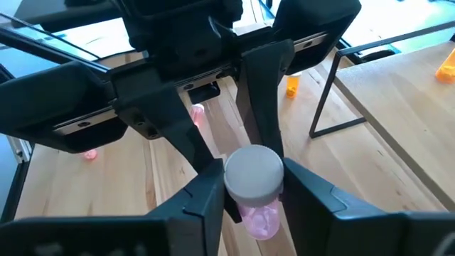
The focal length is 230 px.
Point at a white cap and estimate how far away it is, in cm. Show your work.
Pixel: (253, 166)
Endpoints: (253, 145), (253, 207)
Apparent size = 207 - 145 = 62 px
Physical size ≈ 2.5 cm
Distance from the camera = focal length × physical size / apparent size = 230 × 2.5 / 62 = 9.3 cm
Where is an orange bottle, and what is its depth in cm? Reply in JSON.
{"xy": [441, 75], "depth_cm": 28.8}
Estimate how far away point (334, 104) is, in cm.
47.3
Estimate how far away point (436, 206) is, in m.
0.34
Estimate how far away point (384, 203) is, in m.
0.35
